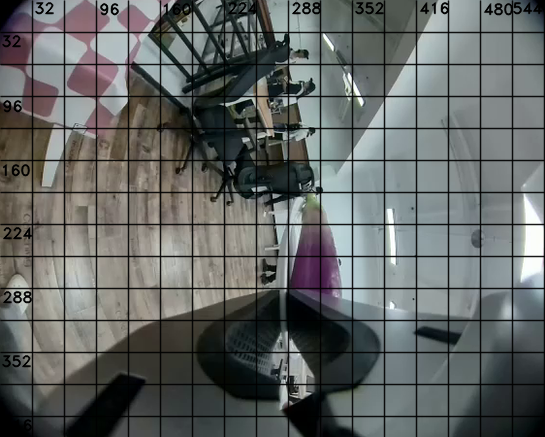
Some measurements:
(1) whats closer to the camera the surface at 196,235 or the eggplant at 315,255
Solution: the eggplant at 315,255
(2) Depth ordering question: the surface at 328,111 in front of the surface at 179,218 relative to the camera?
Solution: nope
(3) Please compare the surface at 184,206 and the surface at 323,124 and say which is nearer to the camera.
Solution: the surface at 184,206
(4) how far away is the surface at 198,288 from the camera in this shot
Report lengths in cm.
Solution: roughly 110.2 centimetres
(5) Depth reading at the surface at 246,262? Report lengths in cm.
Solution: roughly 214.9 centimetres
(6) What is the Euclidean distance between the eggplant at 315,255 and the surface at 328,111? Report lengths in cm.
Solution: roughly 506.9 centimetres
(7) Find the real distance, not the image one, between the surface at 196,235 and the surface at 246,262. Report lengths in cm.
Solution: roughly 111.2 centimetres
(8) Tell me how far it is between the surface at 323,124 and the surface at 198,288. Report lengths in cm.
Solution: roughly 475.8 centimetres
